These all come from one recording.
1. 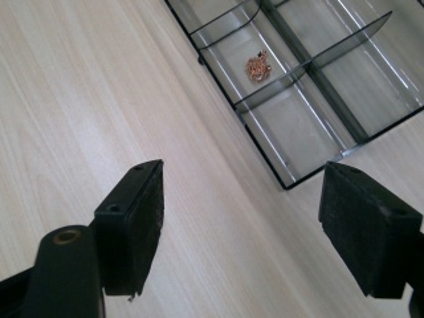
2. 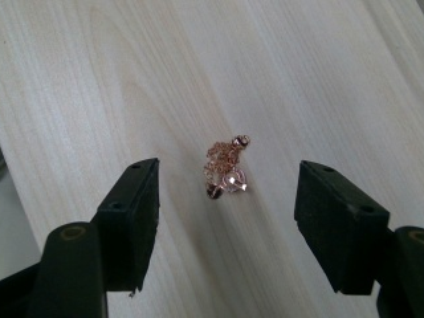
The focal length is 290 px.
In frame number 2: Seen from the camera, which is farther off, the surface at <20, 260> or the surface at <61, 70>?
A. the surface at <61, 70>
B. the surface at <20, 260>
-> B. the surface at <20, 260>
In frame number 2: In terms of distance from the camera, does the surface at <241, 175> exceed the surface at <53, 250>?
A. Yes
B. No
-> A. Yes
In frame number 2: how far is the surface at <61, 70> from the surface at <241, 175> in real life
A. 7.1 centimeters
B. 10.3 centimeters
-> B. 10.3 centimeters
